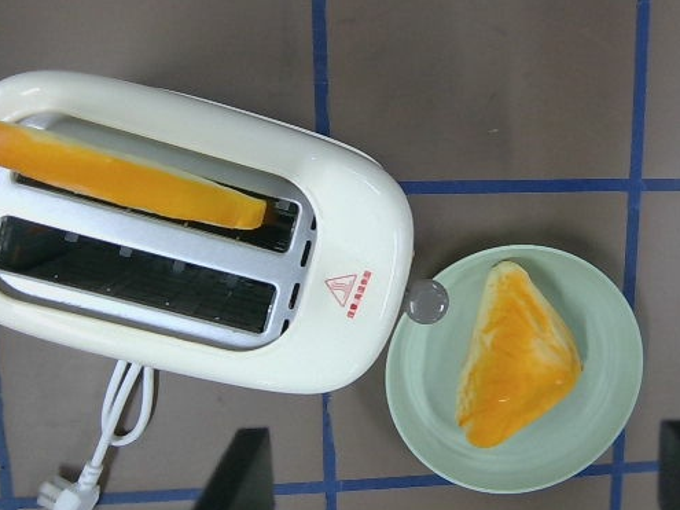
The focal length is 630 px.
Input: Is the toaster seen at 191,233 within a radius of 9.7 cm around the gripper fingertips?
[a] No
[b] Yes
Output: a
